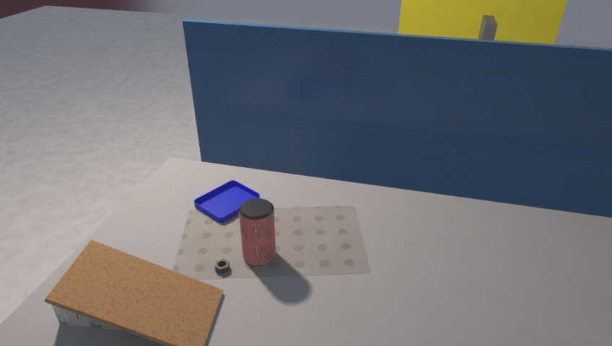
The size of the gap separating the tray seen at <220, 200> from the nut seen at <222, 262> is 13.1 cm.
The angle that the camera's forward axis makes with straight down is 58 degrees.
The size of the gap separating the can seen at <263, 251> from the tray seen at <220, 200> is 10.6 cm.
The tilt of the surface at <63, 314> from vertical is 0 degrees.
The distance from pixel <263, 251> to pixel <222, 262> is 8.6 cm.
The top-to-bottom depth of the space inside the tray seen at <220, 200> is 1.4 cm.
